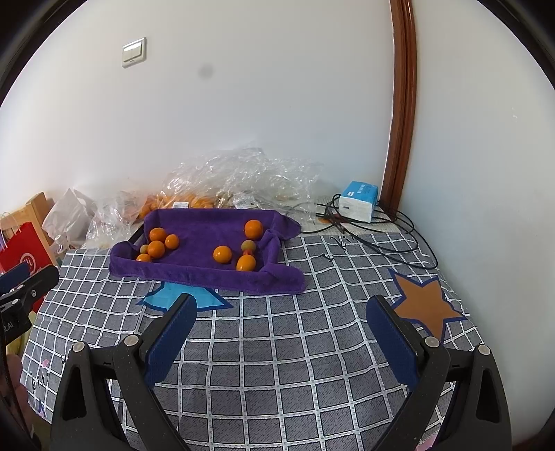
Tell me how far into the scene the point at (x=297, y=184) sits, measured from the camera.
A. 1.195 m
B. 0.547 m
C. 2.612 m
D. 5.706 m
B.
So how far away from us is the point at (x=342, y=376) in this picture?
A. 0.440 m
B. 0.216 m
B.
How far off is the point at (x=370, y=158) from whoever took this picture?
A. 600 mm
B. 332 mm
A.
